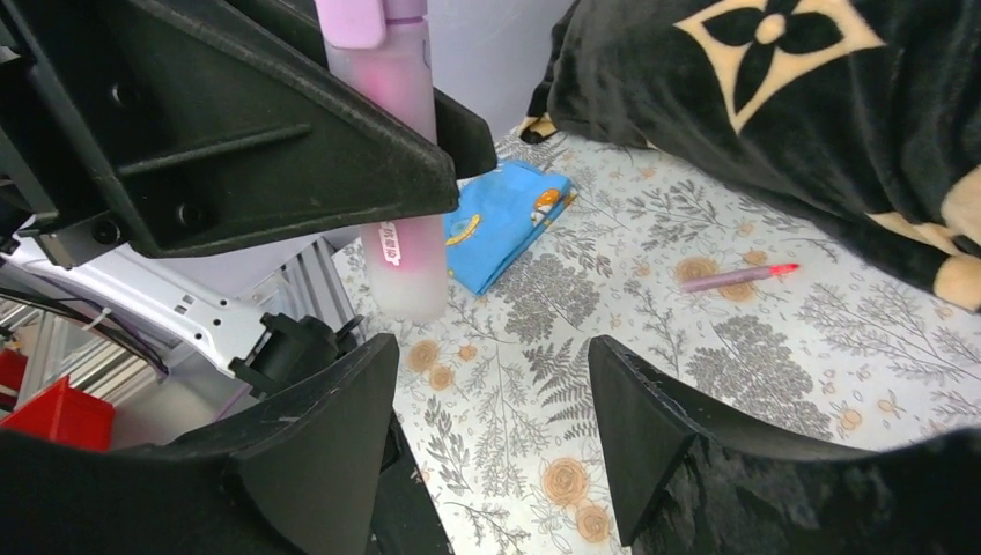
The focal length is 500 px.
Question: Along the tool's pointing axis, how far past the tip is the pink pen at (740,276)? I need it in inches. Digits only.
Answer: 8.8

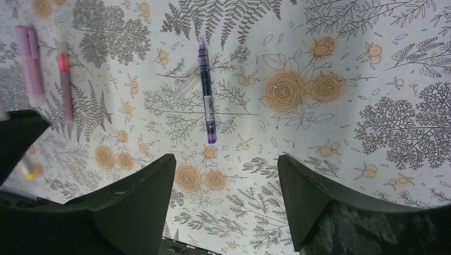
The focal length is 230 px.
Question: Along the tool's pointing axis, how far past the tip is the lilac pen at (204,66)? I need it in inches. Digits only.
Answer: 5.5

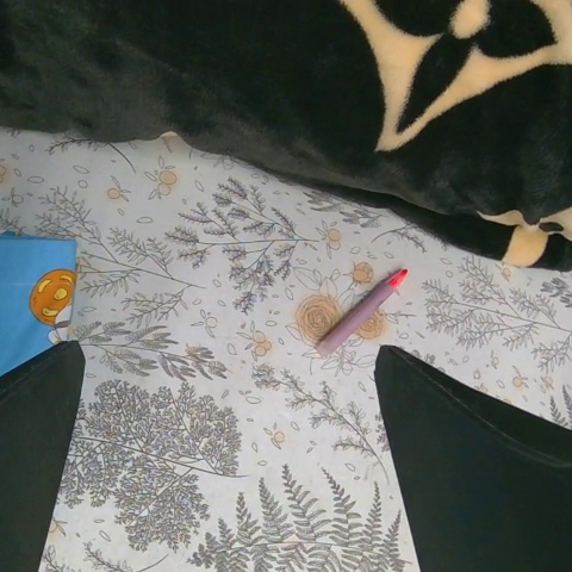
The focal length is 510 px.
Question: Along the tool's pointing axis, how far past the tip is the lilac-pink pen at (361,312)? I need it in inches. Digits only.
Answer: 6.2

